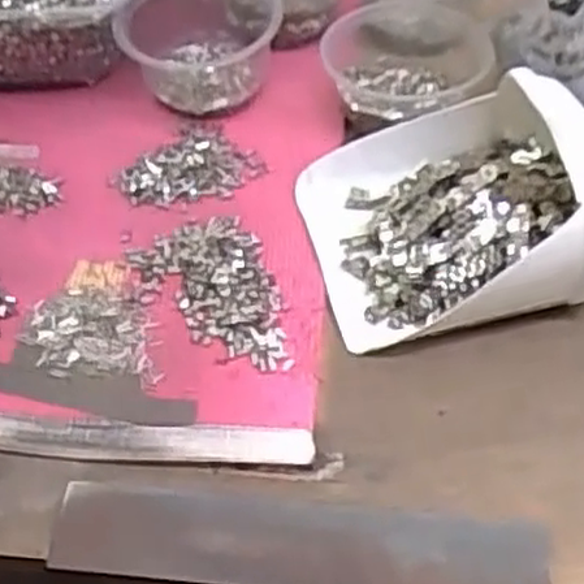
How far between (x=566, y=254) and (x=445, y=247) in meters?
0.074

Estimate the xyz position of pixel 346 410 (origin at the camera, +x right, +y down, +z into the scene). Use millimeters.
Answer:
(30, 66, 519)

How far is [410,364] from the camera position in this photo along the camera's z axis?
546mm

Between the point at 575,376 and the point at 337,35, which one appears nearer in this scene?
the point at 575,376

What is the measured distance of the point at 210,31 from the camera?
2.326 ft

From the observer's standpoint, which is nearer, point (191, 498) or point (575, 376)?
point (191, 498)

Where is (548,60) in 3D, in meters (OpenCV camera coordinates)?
(0.170, -0.153, 0.634)

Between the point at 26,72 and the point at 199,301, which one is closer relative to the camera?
the point at 199,301

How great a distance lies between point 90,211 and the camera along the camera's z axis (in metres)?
0.612

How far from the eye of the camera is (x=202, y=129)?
0.665 meters

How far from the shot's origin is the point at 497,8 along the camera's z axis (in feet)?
2.366

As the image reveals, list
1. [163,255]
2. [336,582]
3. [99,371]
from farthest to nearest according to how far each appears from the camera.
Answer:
1. [163,255]
2. [99,371]
3. [336,582]

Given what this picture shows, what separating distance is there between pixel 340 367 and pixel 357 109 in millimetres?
202

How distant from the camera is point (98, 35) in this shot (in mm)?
650

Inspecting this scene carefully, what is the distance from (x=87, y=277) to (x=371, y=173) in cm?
19.5

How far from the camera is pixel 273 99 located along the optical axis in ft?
2.254

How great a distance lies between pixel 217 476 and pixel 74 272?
16.2 centimetres

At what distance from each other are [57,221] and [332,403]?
222 millimetres

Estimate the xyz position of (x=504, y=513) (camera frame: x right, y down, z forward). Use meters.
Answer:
(0.109, 0.114, 0.480)

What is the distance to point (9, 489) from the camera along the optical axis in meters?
0.488

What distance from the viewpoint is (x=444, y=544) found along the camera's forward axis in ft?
1.518

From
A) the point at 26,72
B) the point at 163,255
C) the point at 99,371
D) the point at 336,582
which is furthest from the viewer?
the point at 26,72

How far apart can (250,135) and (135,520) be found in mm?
293
